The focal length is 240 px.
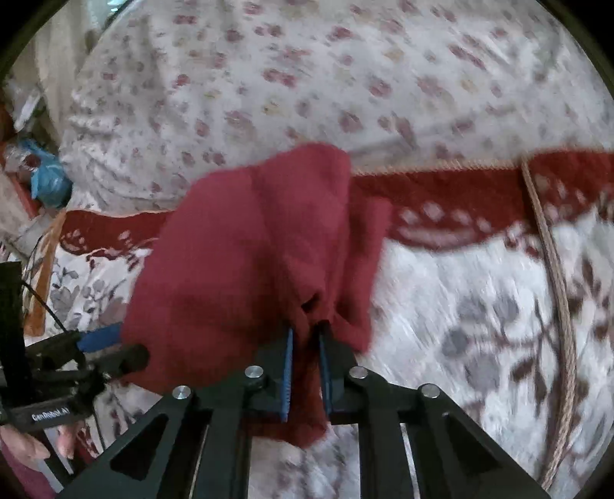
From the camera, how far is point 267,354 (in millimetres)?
93

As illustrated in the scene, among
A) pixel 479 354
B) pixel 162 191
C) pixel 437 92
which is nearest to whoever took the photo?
pixel 479 354

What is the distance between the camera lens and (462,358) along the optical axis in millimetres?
121

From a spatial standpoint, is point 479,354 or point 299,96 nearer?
point 479,354

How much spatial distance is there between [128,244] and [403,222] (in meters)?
0.459

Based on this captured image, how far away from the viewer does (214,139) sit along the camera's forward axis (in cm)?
30.0

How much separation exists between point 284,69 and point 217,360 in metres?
0.333

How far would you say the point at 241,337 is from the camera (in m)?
0.125

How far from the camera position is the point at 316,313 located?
115mm

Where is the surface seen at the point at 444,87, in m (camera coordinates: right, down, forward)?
(0.169, -0.213, 0.184)

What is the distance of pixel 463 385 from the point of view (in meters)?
0.109

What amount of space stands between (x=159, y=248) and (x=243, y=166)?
19.3cm

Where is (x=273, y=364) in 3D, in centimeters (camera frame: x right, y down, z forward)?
(-1.2, 3.8, 8.5)

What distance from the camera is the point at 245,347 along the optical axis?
0.122m

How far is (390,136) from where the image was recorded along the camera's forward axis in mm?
238

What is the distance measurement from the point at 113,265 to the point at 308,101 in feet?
1.361

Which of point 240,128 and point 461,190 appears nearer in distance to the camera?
point 461,190

